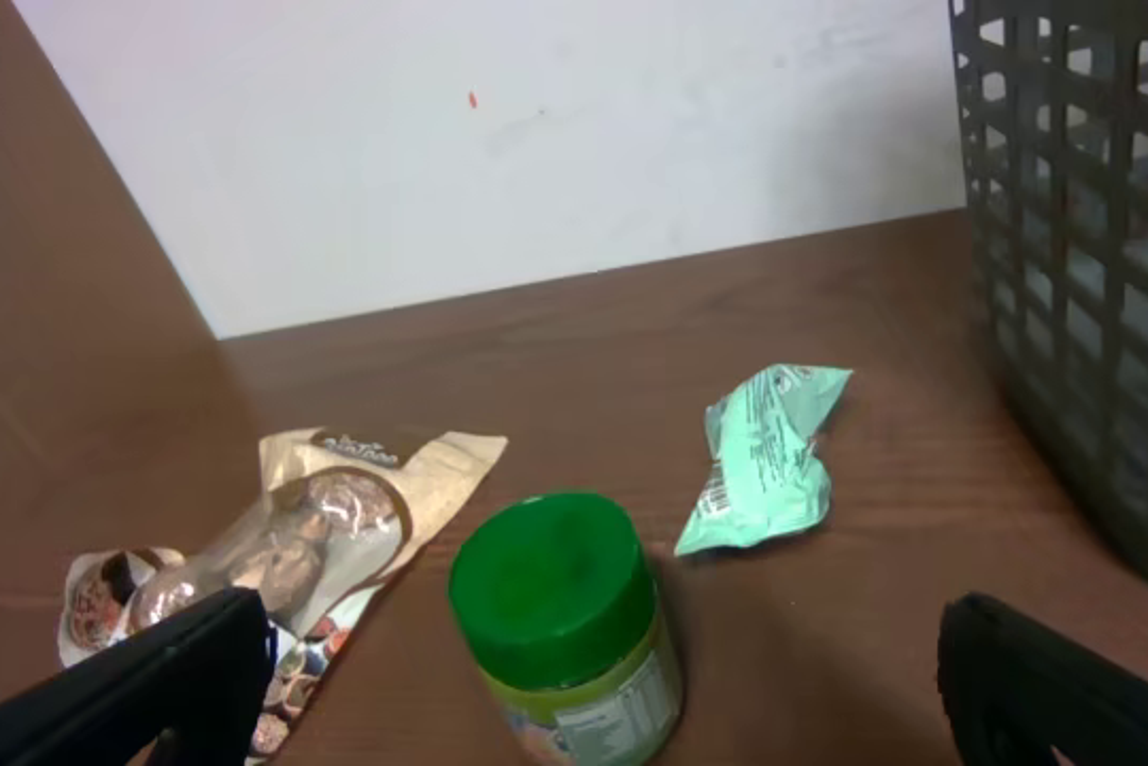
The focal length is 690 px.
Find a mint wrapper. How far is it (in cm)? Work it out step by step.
Pixel: (768, 458)
Endpoints: (710, 453), (827, 473)
Apparent size = sqrt((827 - 710)**2 + (473 - 453)**2) = 119 px
Real size ~ 5.1 cm
Distance from the camera = focal length * real size / apparent size = 690 * 5.1 / 119 = 29.6 cm
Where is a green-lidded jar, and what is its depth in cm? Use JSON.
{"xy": [555, 618], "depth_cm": 20.9}
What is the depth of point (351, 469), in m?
0.393
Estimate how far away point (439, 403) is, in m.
0.507
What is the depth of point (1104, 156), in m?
0.205
